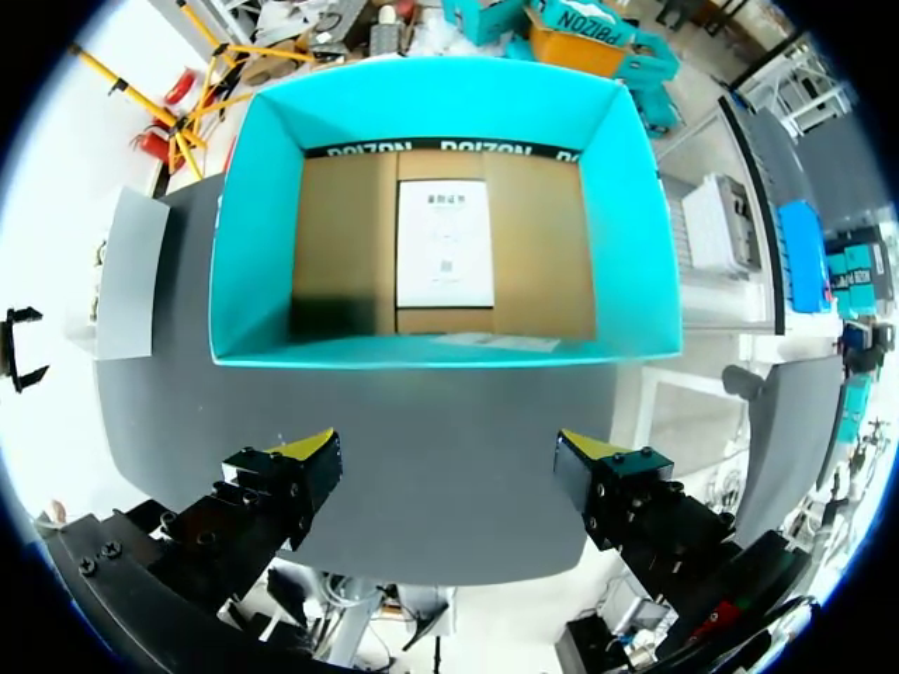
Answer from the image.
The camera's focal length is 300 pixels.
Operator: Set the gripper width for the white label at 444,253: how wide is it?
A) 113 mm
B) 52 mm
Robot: A
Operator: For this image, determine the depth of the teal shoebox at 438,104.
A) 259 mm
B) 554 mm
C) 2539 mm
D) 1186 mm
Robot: A
